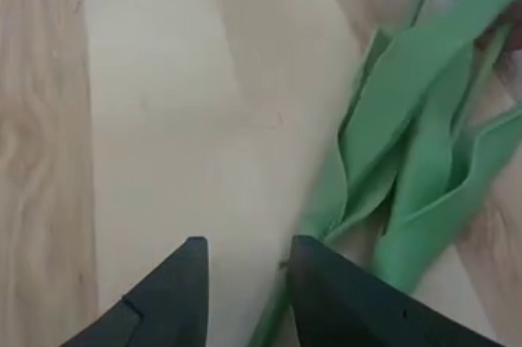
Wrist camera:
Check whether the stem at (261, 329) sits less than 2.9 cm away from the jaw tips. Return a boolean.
True
